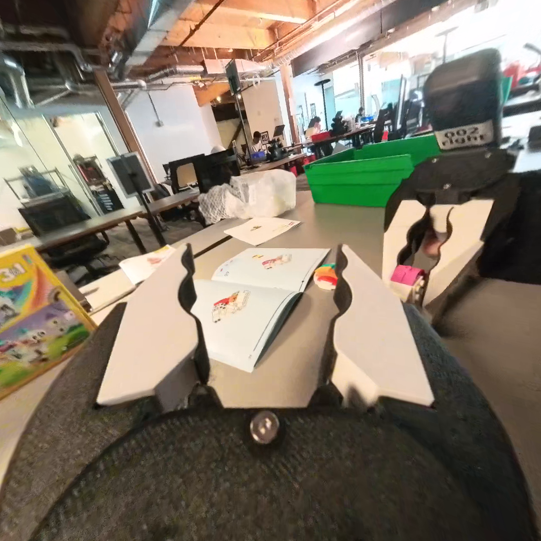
Straight-line distance, the point at [224, 168] to the point at [298, 236], in centimeters? Leave out the unit. 190.3
Need to know how much deeper the point at [298, 236] is than the point at [373, 341]. (Unit: centimeters) Leave out the unit. 40.3
Depth to the point at [133, 49], please. (Unit: centimeters) Leave out the unit. 339.0
Which one is less deep in the scene, the point at [224, 168] or the point at [154, 517]? point at [154, 517]
Depth of the point at [475, 106] from the viewer, in centimeters? Leave out the unit. 17.8
Find the distance between the point at [374, 10] and the camera. (Unit: centimeters) Leave out the unit. 442.9
